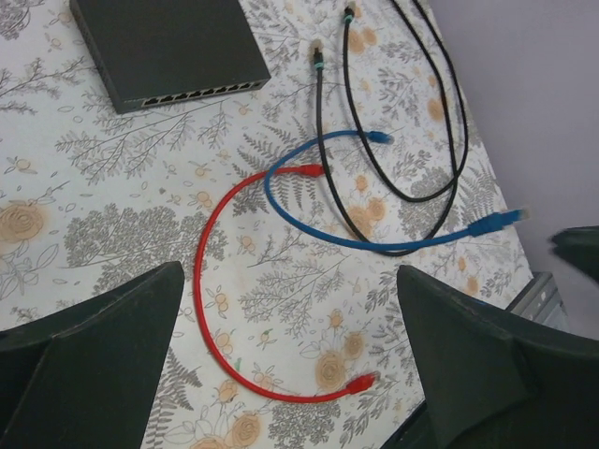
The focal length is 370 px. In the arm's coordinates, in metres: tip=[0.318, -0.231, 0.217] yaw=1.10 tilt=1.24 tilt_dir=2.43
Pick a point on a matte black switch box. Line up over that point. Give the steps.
Matte black switch box: at (165, 51)
Going straight down, the gripper lands at: (157, 303)
Offset right in the image ≈ -0.026 m (as if seen from straight overhead; perspective puts the point's pixel right of the landing spot)
Offset up in the image ≈ 0.217 m
Image right, in the arm's axes = (cos(yaw), sin(yaw)) = (cos(1.10), sin(1.10)) = (0.454, 0.891)
Image up, in the arm's axes = (-sin(yaw), cos(yaw)) = (-0.891, 0.454)
Move = offset right × image right + offset up × image up = -0.026 × (0.454, 0.891) + 0.217 × (-0.891, 0.454) = (-0.205, 0.075) m
Target = tip + move = (0.318, -0.231) + (-0.205, 0.075) = (0.113, -0.156) m
Distance to move = √((-0.205)² + 0.075²) = 0.218 m
Already lined up (within 0.02 m)? 0.218 ≥ 0.02, so no
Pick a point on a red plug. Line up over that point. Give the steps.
Red plug: at (360, 383)
Going straight down, the gripper lands at: (157, 303)
Offset right in the image ≈ 0.218 m
Offset up in the image ≈ -0.074 m
Image right, in the arm's axes = (cos(yaw), sin(yaw)) = (cos(1.10), sin(1.10)) = (0.454, 0.891)
Image up, in the arm's axes = (-sin(yaw), cos(yaw)) = (-0.891, 0.454)
Move = offset right × image right + offset up × image up = 0.218 × (0.454, 0.891) + (-0.074) × (-0.891, 0.454) = (0.165, 0.161) m
Target = tip + move = (0.318, -0.231) + (0.165, 0.161) = (0.483, -0.070) m
Distance to move = √(0.165² + 0.161²) = 0.231 m
Already lined up (within 0.02 m)? 0.231 ≥ 0.02, so no
